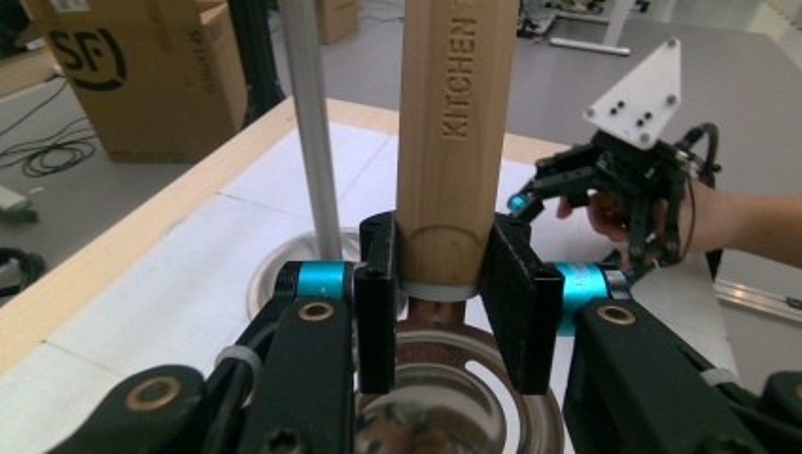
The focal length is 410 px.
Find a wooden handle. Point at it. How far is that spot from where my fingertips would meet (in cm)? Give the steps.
Where the fingertips would meet: pixel (436, 254), depth ≈ 11.4 cm
Wooden handle: pixel (458, 31), depth ≈ 8.3 cm
Ahead = object depth - fingertip depth = 8.3 - 11.4 = -3.1 cm
Right of the fingertips ≈ 0.2 cm
Down from the fingertips ≈ -4.7 cm
Distance = √(ahead² + right² + down²) = √((-3.1)² + 0.2² + (-4.7)²) = 5.6 cm
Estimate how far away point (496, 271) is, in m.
0.096
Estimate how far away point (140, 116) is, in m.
1.448
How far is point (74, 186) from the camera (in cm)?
145.6
